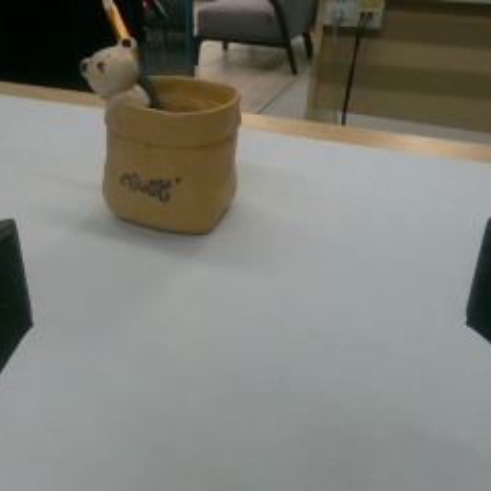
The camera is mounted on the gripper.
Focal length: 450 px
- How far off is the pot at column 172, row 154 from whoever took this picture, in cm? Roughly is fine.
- The camera depth at the pot at column 172, row 154 is 24cm.
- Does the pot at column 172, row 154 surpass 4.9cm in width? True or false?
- true
